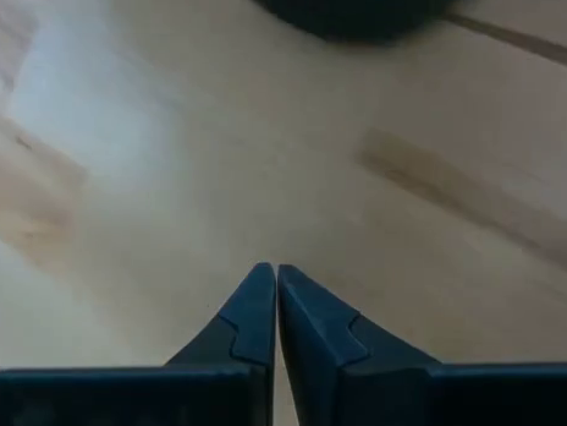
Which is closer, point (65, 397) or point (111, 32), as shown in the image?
point (65, 397)

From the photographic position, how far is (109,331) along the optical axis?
134 mm

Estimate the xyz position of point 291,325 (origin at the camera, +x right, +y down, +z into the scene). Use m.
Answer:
(0.001, 0.025, 0.088)

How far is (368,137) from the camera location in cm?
11.4

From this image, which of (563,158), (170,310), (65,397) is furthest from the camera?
(170,310)

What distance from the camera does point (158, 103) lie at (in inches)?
5.13

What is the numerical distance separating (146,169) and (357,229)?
72 mm

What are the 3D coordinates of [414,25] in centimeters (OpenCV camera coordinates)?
(3.5, -5.1, 11.2)

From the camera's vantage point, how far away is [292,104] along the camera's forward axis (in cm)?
12.0

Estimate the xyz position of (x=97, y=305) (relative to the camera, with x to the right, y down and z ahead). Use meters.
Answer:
(-0.066, 0.033, 0.135)

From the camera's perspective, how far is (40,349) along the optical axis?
141 mm

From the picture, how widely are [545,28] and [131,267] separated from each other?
136 mm

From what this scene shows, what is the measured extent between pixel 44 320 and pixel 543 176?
166 mm

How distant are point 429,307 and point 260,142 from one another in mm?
67

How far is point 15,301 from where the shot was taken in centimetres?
14.5

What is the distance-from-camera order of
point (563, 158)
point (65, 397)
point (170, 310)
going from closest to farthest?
point (65, 397) → point (563, 158) → point (170, 310)

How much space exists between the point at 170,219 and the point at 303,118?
5.4cm

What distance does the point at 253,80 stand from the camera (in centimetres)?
12.3

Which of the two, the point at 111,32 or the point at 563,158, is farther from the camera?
the point at 111,32

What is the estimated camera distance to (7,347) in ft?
0.476

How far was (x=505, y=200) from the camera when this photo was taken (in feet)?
0.350

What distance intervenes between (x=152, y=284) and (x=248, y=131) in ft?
0.197

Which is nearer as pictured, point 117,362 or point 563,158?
point 563,158
